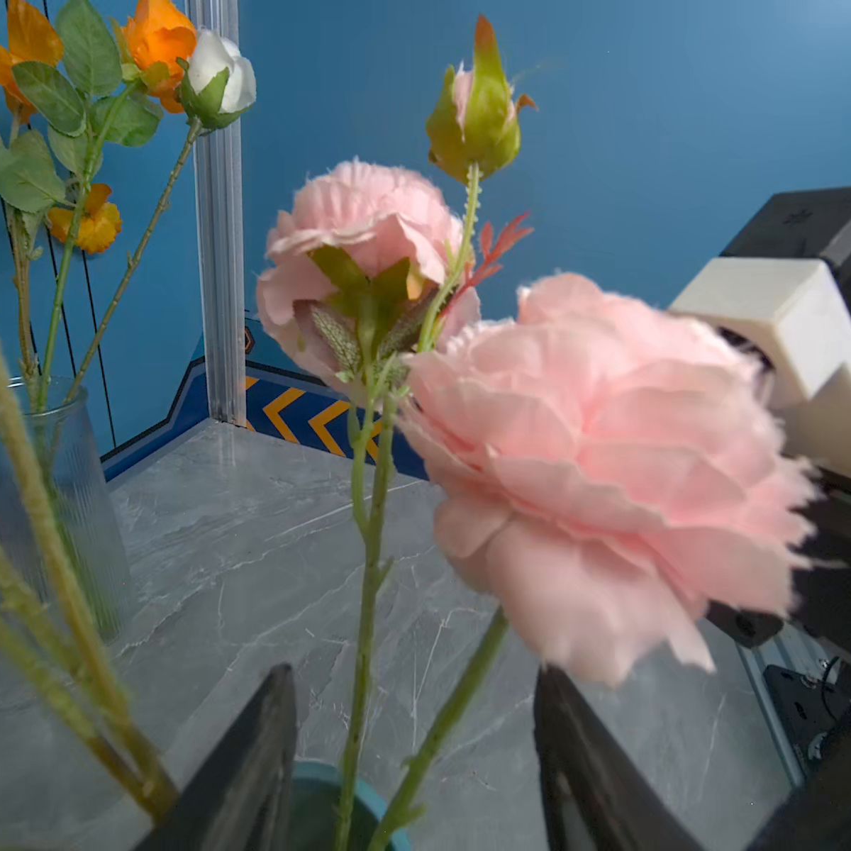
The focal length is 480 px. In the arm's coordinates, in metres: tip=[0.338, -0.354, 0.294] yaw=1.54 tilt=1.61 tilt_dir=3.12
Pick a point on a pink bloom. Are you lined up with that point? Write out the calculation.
Pink bloom: pixel (591, 430)
Spot straight below the gripper: below the image
Offset right in the image ≈ 0.026 m
Offset up in the image ≈ 0.011 m
Image right, in the arm's axes = (cos(yaw), sin(yaw)) = (cos(1.54), sin(1.54)) = (0.031, 1.000)
Image up, in the arm's axes = (-sin(yaw), cos(yaw)) = (-1.000, 0.031)
Move = offset right × image right + offset up × image up = 0.026 × (0.031, 1.000) + 0.011 × (-1.000, 0.031) = (-0.010, 0.026) m
Goal = tip + move = (0.338, -0.354) + (-0.010, 0.026) = (0.328, -0.328) m
Length of the move = √((-0.010)² + 0.026²) = 0.028 m
Lined up (within 0.02 m)? 0.028 ≥ 0.02, so no
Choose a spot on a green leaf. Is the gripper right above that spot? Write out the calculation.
Green leaf: pixel (43, 84)
Spot straight below the gripper: below the image
Offset right in the image ≈ -0.259 m
Offset up in the image ≈ 0.311 m
Image right, in the arm's axes = (cos(yaw), sin(yaw)) = (cos(1.54), sin(1.54)) = (0.031, 1.000)
Image up, in the arm's axes = (-sin(yaw), cos(yaw)) = (-1.000, 0.031)
Move = offset right × image right + offset up × image up = -0.259 × (0.031, 1.000) + 0.311 × (-1.000, 0.031) = (-0.319, -0.249) m
Goal = tip + move = (0.338, -0.354) + (-0.319, -0.249) = (0.019, -0.603) m
Length of the move = √((-0.319)² + (-0.249)²) = 0.405 m
Lined up (within 0.02 m)? 0.405 ≥ 0.02, so no
